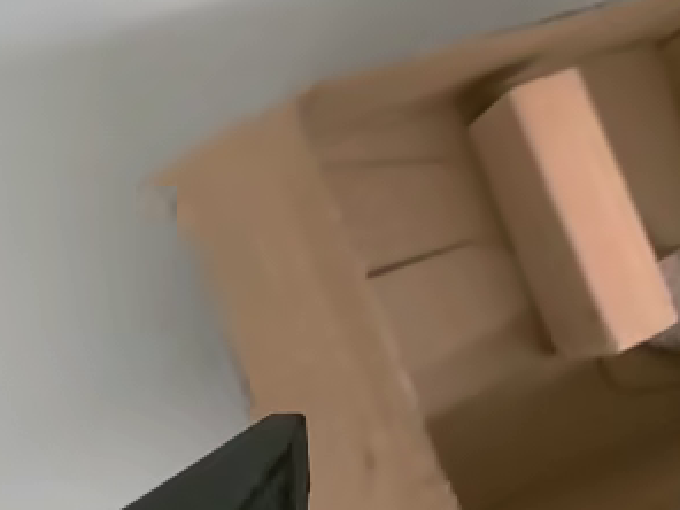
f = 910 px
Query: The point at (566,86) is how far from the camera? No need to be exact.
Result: 39 cm.
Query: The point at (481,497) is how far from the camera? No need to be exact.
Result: 42 cm.
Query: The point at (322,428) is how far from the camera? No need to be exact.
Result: 27 cm.
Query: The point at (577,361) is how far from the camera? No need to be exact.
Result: 44 cm.
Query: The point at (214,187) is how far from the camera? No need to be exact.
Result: 27 cm.
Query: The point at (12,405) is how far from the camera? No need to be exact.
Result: 39 cm.
